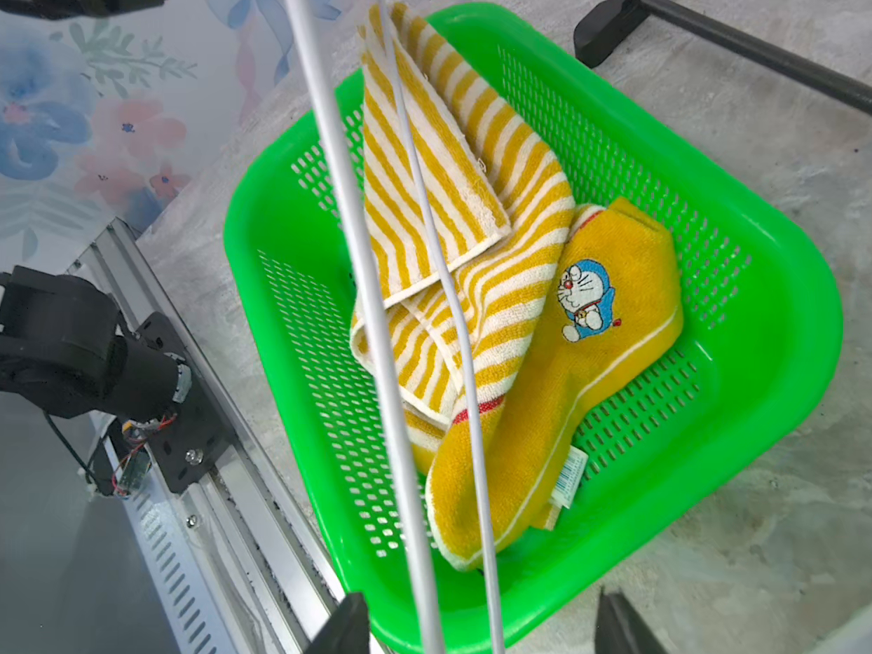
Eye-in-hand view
[request] The yellow-and-white striped towel @ (432, 170) left or right of gripper? Return JSON.
[reply] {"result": "left"}
[request] Which direction, right or left, gets the yellow cartoon cloth @ (577, 368) over to the yellow-and-white striped towel @ (432, 170)? Return JSON.
[reply] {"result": "left"}
[request] Does the yellow-and-white striped towel @ (432, 170) need to move down or up in the image so that it reaches the yellow cartoon cloth @ (577, 368)? Return JSON.
[reply] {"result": "down"}
